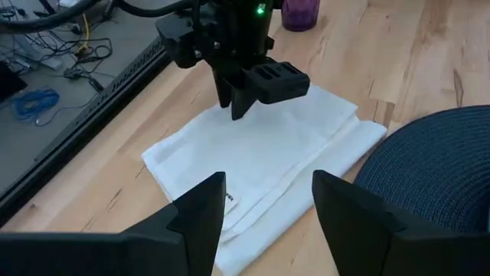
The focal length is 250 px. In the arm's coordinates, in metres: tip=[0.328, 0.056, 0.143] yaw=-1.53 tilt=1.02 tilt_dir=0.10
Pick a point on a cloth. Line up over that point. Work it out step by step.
Cloth: pixel (296, 136)
Going straight down, the gripper lands at: (277, 262)
Offset right in the picture ~ 0.036 m
Offset up in the picture ~ 0.141 m
Picture right, in the arm's axes = (cos(yaw), sin(yaw)) = (cos(-1.53), sin(-1.53)) = (0.041, -0.999)
Picture up, in the arm's axes = (-sin(yaw), cos(yaw)) = (0.999, 0.041)
Move = offset right * picture right + offset up * picture up = 0.036 * (0.041, -0.999) + 0.141 * (0.999, 0.041) = (0.142, -0.030) m
Goal = tip + move = (0.328, 0.056) + (0.142, -0.030) = (0.470, 0.026) m
Distance to move = sqrt(0.142**2 + (-0.030)**2) = 0.145 m
Already lined up (within 0.02 m)? 0.145 >= 0.02, so no
